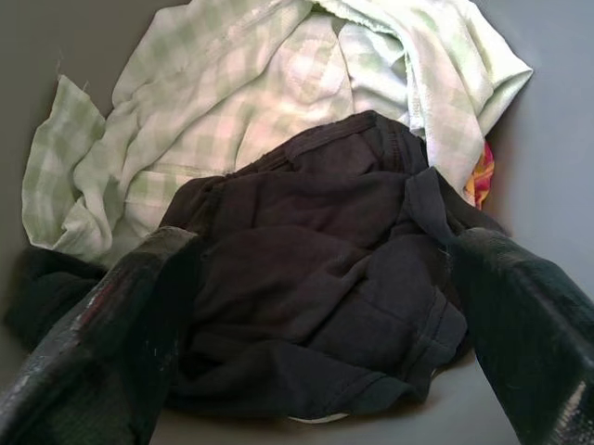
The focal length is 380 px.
**What's the distance from my viewpoint to the black garment at (x=325, y=278)?
1. 73 centimetres
2. 19 centimetres
3. 30 centimetres
4. 47 centimetres**
2

**How far is the spot at (x=203, y=80) to the black garment at (x=325, y=278)?
1. 7 centimetres
2. 14 centimetres**
2

**Between the spot at (x=203, y=80) and the spot at (x=471, y=82), what's closest to the camera?
1. the spot at (x=471, y=82)
2. the spot at (x=203, y=80)**
1

**The spot at (x=244, y=336) nearer to the lens than the spot at (x=119, y=209)?
1. Yes
2. No**
1

**Next: depth of the spot at (x=299, y=145) minus depth of the spot at (x=186, y=307).
1. 12 centimetres
2. 24 centimetres**
1

**Range to the spot at (x=325, y=90)?
1. 8 centimetres
2. 21 centimetres
3. 5 centimetres
4. 13 centimetres**
2

**In three-dimensional space, how far apart are the spot at (x=299, y=145) and the spot at (x=244, y=336)?
1. 17 centimetres
2. 10 centimetres**
2

